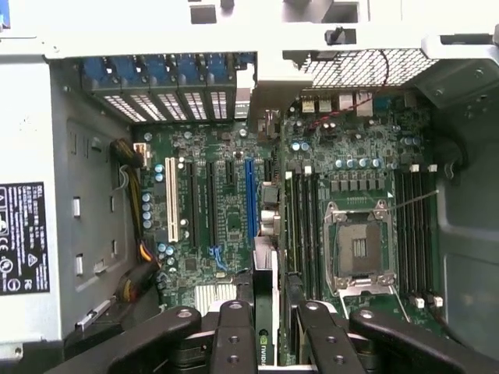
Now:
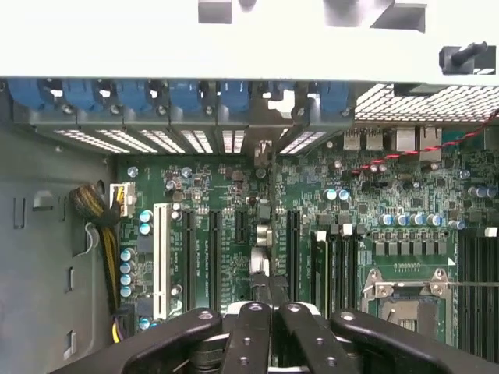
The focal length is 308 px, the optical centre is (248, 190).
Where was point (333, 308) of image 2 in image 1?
[302, 232]
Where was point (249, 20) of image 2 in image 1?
[230, 21]
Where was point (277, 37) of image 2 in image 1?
[236, 29]
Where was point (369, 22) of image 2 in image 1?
[320, 18]
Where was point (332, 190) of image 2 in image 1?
[296, 143]
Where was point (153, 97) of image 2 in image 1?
[168, 70]
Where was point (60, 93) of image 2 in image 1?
[110, 70]
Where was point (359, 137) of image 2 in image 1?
[314, 103]
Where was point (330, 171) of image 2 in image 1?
[295, 130]
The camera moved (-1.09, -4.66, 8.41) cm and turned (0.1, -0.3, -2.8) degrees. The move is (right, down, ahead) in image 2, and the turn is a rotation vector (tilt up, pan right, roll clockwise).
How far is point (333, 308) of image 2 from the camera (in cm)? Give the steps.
Match in image 1: (302, 232)
Lens distortion: small
Corrected for the turn = (302, 232) rotated by (-0.1, 0.3, 2.8) degrees = (302, 235)
Disparity in y = 235 - 308 = -73 px
Pixels from centre = 235 - 190 = 45 px
Depth = (focal length × move down - pixels from centre × move ahead) / disparity = (308 × (-4.66) - 45 × 8.41) / (-73) = (-1435.28 - 378.45) / (-73) = -1813.73 / (-73) = 24.8 cm
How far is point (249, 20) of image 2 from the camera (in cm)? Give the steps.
Match in image 1: (230, 21)
Lens distortion: small
Corrected for the turn = (230, 21) rotated by (-0.1, 0.3, 2.8) degrees = (240, 21)
Disparity in x = 240 - 249 = -9 px, too small to triangulate
Depth by eye ≈ 25.9 cm
